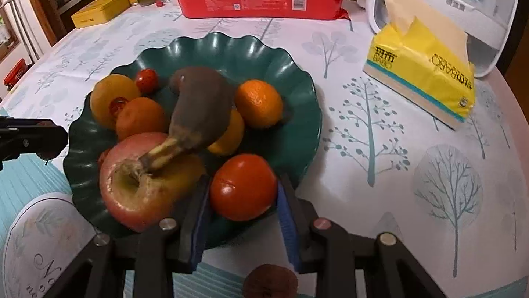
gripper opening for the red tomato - 3.5 centimeters
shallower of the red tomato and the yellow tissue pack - the red tomato
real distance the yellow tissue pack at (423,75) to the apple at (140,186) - 25.5 centimeters
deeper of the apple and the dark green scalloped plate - the dark green scalloped plate
